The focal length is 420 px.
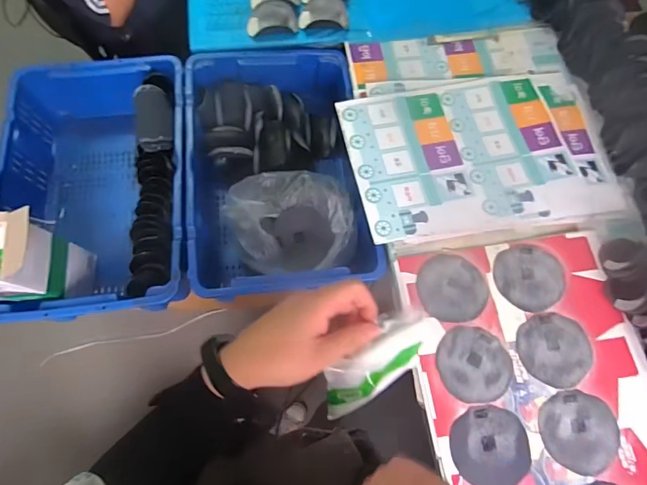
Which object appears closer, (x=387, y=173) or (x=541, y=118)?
(x=387, y=173)

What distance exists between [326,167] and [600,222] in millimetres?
705

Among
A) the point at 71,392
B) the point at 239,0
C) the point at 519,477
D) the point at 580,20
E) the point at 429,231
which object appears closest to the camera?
the point at 519,477

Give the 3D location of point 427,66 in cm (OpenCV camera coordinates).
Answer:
(28.7, -48.9, 116.6)

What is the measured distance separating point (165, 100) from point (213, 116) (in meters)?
0.124

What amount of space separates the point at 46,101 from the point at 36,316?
64.7cm

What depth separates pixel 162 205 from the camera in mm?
1028

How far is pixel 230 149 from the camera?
110.7 cm

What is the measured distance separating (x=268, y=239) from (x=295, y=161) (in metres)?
0.307

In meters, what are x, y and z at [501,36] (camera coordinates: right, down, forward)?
(0.512, -0.593, 1.209)

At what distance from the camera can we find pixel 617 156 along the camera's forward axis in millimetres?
1063

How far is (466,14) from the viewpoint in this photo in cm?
129.0

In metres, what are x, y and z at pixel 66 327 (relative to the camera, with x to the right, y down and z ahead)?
(-1.049, 0.347, 1.715)

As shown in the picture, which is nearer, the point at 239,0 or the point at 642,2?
the point at 239,0

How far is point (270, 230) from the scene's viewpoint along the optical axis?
1.070m

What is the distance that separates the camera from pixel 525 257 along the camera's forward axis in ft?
3.099

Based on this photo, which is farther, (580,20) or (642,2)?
(642,2)

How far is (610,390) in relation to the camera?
0.857 m

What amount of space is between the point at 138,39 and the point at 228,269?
0.946m

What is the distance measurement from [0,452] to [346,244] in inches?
62.02

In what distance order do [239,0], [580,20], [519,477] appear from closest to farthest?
1. [519,477]
2. [580,20]
3. [239,0]

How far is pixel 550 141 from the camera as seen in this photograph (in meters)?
1.072

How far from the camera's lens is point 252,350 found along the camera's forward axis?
357mm
